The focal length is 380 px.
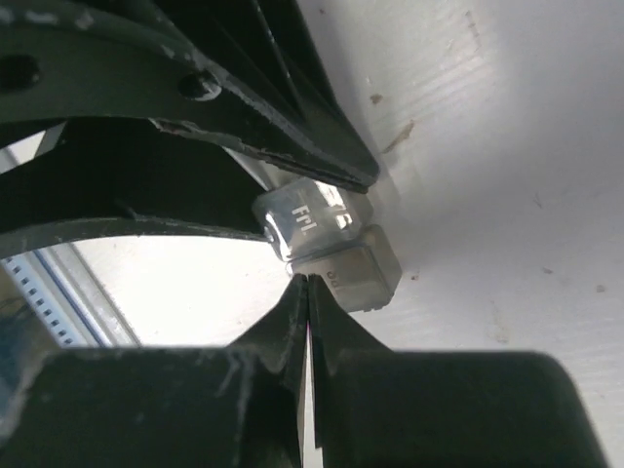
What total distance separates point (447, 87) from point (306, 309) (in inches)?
3.36

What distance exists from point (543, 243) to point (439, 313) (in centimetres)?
5.0

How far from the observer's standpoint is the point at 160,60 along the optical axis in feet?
0.220

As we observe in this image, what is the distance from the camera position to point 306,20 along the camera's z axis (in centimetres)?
13.5

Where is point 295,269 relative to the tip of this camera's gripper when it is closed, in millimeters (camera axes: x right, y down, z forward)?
(-6, -5, 1)

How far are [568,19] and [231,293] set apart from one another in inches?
7.21

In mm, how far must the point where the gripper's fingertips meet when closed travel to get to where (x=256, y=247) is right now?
49

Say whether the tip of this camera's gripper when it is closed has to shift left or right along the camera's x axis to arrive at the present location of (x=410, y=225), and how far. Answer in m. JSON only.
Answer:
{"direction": "right", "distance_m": 0.040}

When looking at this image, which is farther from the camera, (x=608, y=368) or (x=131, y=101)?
(x=608, y=368)

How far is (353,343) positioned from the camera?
8.1 cm

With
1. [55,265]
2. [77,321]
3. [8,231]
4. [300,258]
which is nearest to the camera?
[8,231]

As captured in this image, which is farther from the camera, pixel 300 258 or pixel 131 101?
pixel 300 258

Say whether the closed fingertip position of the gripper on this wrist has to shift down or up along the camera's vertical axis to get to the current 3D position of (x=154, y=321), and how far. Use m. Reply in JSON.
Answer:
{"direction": "down", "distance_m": 0.040}

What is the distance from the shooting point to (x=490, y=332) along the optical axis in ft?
0.502

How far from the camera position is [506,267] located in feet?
0.459

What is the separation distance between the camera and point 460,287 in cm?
15.1

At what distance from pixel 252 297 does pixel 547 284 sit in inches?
5.43

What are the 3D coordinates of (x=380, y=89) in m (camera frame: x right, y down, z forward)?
(0.024, -0.052, 0.134)

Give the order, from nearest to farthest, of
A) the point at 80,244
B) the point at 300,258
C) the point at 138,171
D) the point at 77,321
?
the point at 138,171 → the point at 300,258 → the point at 80,244 → the point at 77,321

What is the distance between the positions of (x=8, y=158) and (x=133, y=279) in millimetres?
120

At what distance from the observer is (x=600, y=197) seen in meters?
0.118

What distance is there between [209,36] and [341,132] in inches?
2.02

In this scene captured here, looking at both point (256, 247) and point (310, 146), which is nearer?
point (310, 146)

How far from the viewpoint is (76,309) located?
0.303 meters

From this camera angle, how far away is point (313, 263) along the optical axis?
0.146 m

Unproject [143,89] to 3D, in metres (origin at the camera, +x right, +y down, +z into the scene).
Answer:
(-0.032, -0.028, 0.071)

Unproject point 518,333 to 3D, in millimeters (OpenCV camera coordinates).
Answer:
(81, 38, 148)
